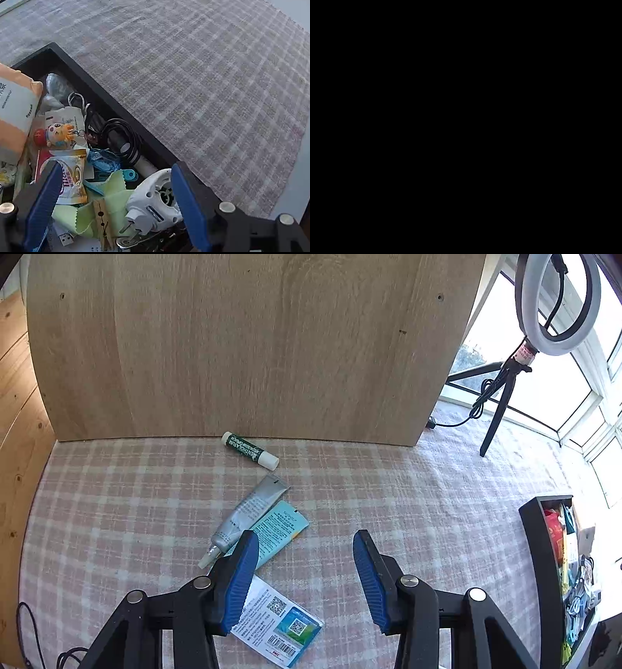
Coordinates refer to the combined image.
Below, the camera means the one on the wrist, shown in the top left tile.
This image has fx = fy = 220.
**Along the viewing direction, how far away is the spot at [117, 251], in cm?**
Estimated at 19.7 cm.

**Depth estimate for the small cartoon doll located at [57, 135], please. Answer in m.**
It's 0.217 m away.

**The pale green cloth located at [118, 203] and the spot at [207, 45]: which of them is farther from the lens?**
It's the spot at [207, 45].

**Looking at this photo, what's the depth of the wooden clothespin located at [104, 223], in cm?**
Roughly 19.6 cm from the viewpoint.

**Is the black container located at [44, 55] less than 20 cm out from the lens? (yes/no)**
No

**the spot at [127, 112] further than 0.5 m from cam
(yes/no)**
No

